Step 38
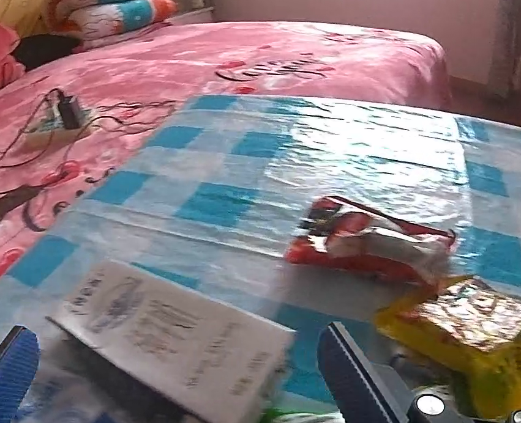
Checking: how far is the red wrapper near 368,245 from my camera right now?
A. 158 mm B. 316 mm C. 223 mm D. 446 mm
C
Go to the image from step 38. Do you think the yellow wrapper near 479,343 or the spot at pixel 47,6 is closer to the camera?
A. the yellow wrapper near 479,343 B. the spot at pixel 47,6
A
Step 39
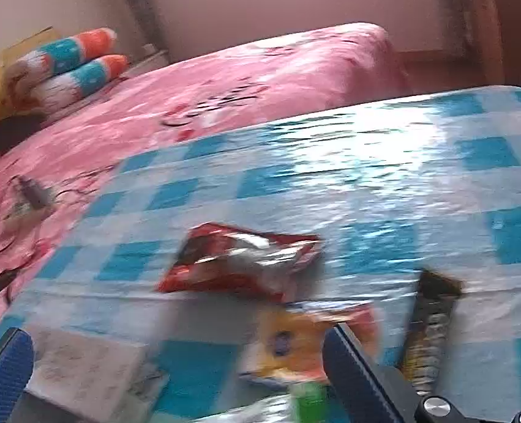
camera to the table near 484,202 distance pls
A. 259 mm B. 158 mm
A
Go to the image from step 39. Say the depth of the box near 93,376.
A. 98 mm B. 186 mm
B
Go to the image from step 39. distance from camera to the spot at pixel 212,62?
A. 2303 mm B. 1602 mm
B
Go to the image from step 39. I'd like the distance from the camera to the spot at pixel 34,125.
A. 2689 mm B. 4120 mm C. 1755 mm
C
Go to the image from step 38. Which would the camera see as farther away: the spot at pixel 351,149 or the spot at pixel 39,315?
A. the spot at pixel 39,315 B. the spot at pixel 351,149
B
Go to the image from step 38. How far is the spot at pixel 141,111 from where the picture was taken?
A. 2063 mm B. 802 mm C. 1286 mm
B
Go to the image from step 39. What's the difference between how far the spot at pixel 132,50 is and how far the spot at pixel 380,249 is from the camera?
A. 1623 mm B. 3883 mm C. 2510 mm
C
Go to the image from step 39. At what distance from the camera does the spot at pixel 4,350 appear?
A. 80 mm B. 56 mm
A
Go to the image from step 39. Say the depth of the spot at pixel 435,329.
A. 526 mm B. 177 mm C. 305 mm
B
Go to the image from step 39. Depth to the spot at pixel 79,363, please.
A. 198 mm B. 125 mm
A
